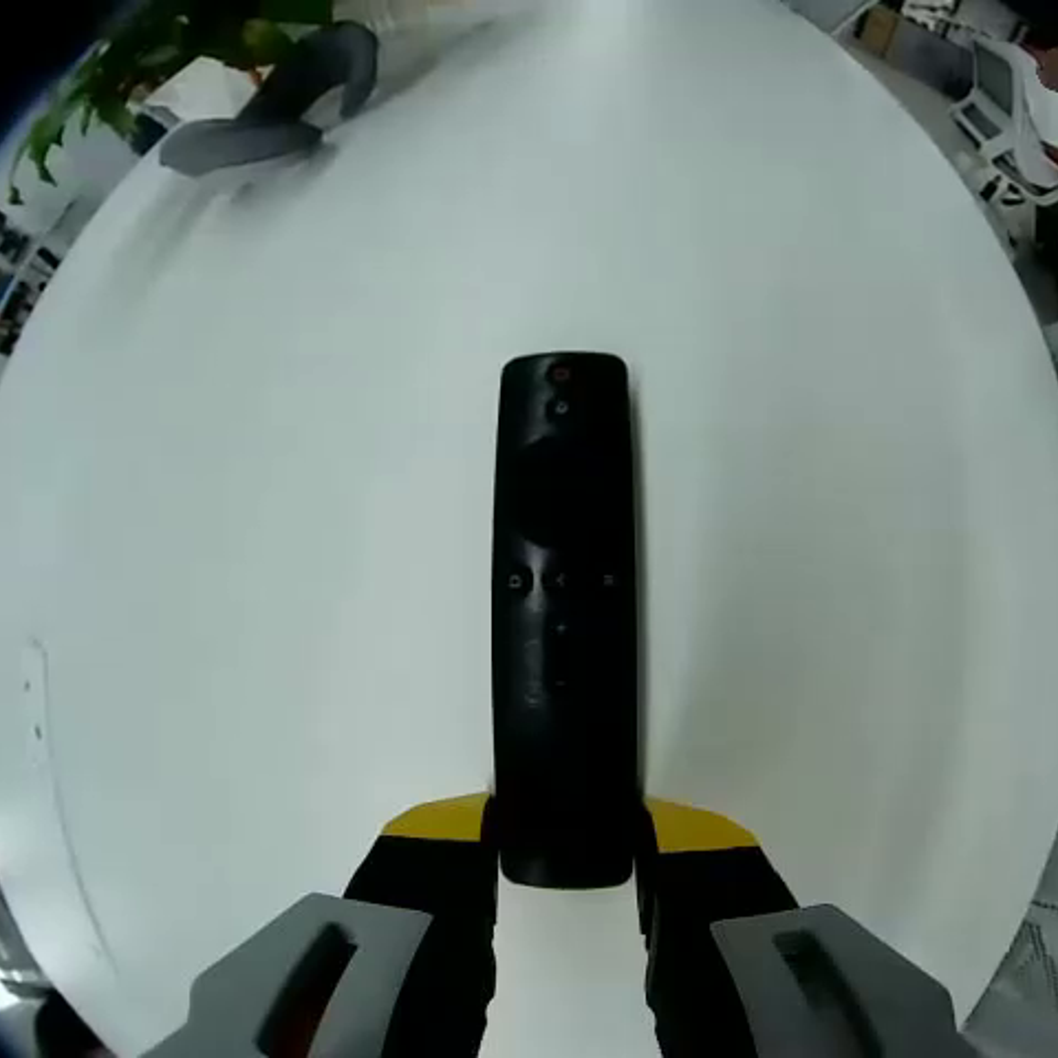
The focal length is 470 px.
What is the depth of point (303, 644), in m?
0.133
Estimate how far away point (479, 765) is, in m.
0.126
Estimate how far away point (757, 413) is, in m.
0.136
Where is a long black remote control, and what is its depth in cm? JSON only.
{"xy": [563, 512], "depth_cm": 11.3}
